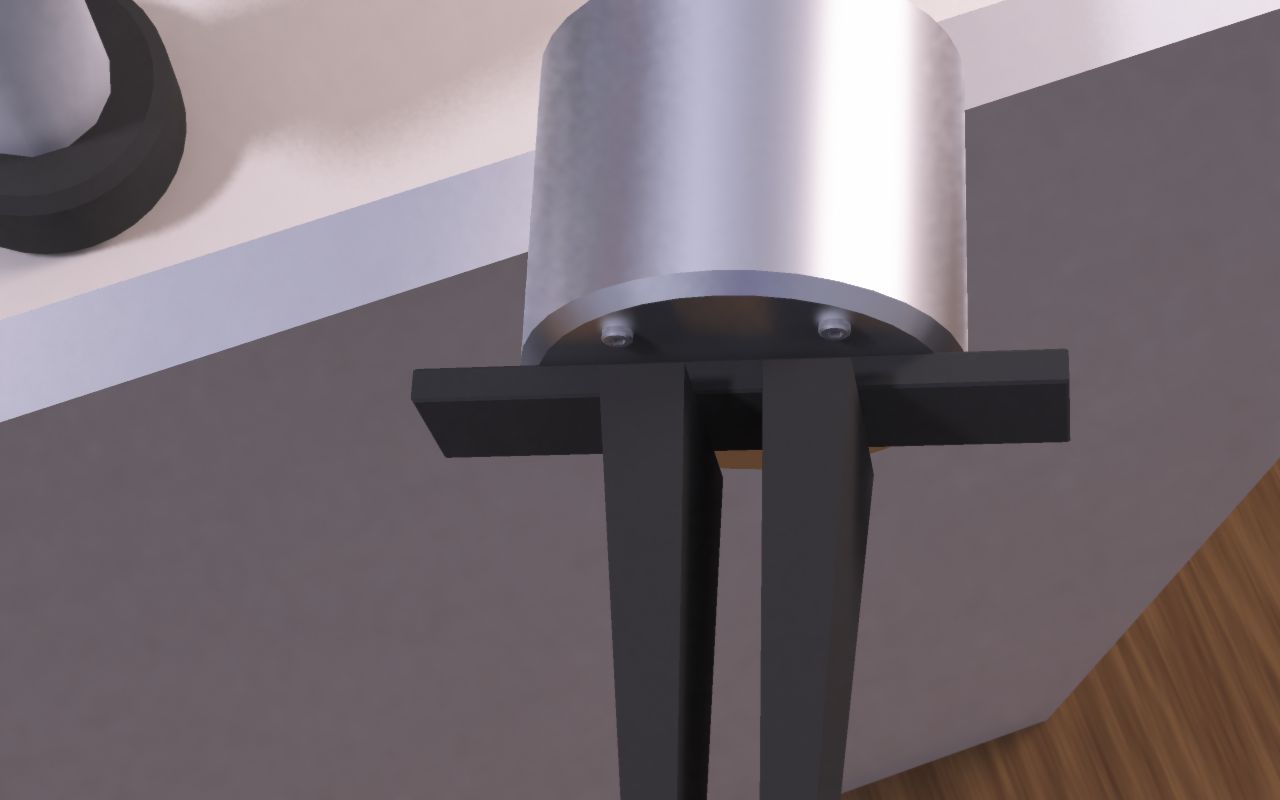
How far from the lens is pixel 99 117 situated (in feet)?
2.171

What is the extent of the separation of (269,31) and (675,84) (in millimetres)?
343

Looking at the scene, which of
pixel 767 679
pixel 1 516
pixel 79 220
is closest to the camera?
pixel 767 679

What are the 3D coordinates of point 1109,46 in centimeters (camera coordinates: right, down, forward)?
(9.5, -7.1, 50.0)

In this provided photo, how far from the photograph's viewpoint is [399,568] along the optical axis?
660mm

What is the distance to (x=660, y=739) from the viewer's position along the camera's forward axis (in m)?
0.366

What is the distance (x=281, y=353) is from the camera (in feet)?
1.601

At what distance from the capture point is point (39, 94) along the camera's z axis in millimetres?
628

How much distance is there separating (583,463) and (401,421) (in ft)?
0.290

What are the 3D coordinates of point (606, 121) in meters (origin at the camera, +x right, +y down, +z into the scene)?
(-0.005, -0.044, 0.394)

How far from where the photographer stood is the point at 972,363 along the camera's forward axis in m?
0.388

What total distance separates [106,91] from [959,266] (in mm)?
330

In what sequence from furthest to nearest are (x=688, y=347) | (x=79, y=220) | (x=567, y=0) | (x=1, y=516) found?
1. (x=567, y=0)
2. (x=79, y=220)
3. (x=1, y=516)
4. (x=688, y=347)

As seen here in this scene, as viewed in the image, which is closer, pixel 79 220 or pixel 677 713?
pixel 677 713

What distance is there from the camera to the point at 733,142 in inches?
15.08

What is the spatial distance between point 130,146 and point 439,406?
0.936ft

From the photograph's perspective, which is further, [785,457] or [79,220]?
[79,220]

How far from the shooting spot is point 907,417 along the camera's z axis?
39.9cm

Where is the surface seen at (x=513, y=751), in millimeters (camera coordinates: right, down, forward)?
(-48, 135, 951)

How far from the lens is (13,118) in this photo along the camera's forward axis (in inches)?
25.00

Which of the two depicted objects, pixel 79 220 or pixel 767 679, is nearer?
pixel 767 679

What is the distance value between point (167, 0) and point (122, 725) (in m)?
0.208

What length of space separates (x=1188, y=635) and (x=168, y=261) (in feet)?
2.932
